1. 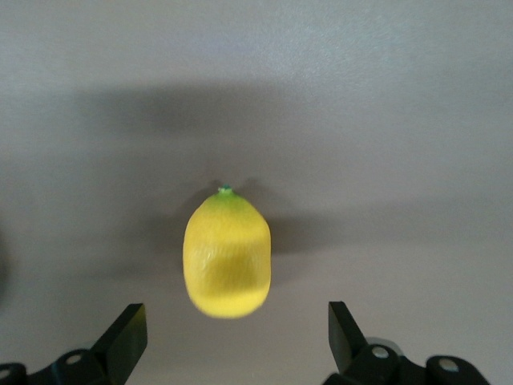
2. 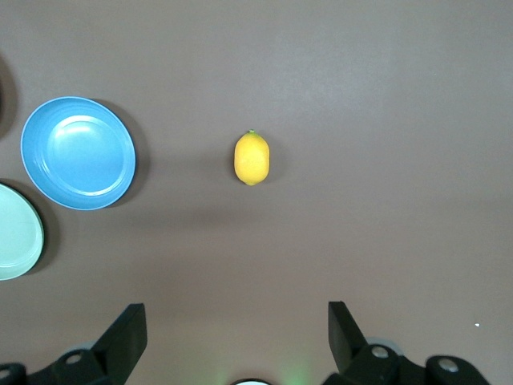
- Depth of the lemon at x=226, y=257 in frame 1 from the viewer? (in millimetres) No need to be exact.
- 201 mm
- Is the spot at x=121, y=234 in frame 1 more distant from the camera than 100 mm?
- Yes
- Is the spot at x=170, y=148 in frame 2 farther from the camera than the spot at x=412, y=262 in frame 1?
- Yes
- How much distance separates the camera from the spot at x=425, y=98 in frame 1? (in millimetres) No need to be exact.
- 217 mm
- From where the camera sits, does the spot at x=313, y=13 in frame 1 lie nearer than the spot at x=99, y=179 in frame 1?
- Yes
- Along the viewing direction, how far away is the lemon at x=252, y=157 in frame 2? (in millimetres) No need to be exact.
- 516 mm
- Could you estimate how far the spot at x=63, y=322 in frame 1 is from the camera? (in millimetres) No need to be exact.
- 287 mm
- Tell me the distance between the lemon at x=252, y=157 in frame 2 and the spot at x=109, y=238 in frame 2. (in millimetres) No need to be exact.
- 338 mm
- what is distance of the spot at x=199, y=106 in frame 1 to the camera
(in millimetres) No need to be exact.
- 221 mm
